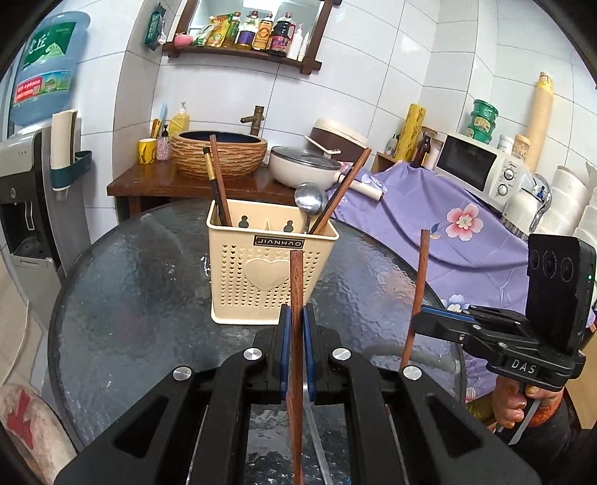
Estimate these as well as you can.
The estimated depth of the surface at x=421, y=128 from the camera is 1014 mm.
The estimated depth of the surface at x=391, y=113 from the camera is 1121 mm.
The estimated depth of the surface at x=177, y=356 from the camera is 236 mm.
